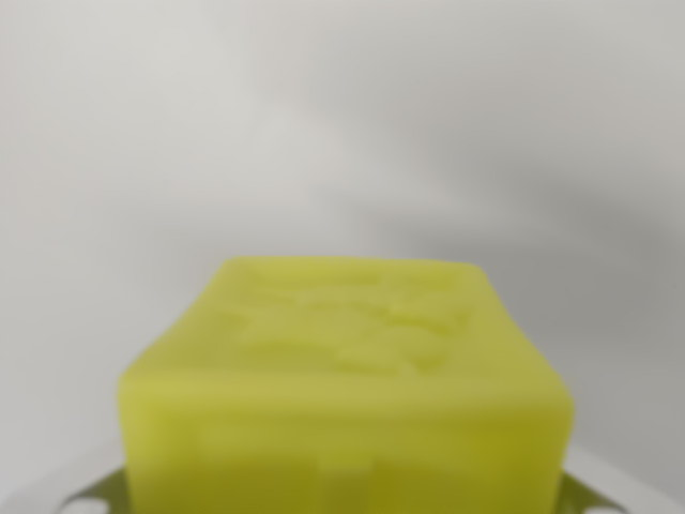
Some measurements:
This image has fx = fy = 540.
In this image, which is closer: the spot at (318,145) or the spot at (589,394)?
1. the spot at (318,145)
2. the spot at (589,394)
1
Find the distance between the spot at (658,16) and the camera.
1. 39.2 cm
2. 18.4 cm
2
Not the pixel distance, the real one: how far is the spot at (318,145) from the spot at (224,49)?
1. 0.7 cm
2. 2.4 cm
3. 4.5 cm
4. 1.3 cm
3
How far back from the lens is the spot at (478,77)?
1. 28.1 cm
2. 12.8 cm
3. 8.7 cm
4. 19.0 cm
4
